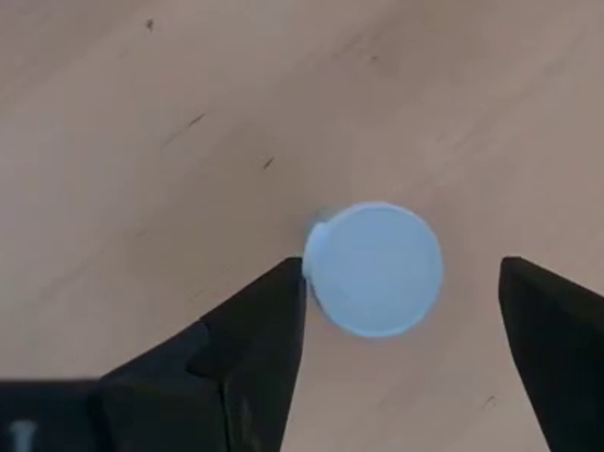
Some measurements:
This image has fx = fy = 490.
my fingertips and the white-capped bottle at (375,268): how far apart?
1.6 centimeters
